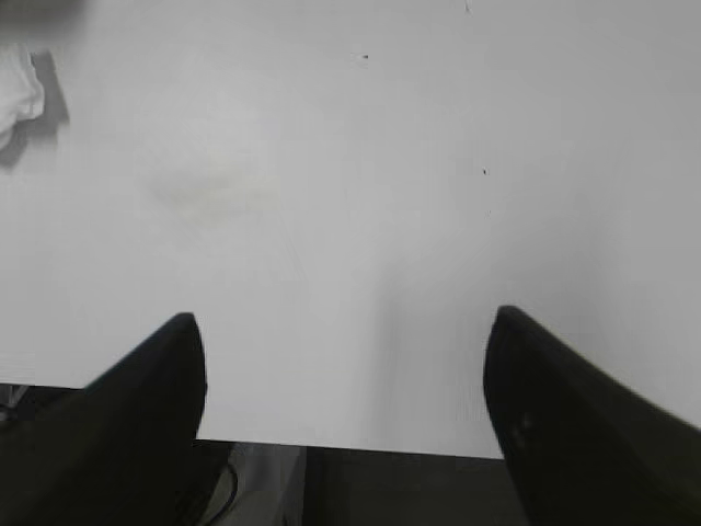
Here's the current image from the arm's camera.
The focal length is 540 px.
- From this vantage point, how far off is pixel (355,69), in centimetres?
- It's about 27.8 centimeters away.
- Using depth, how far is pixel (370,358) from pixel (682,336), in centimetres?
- About 16.3 centimeters.
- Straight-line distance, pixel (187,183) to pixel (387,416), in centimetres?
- About 16.3 centimeters.
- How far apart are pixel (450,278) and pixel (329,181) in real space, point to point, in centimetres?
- The distance is about 8.2 centimeters.
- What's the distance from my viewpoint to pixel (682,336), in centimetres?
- I'd say 28.2 centimeters.
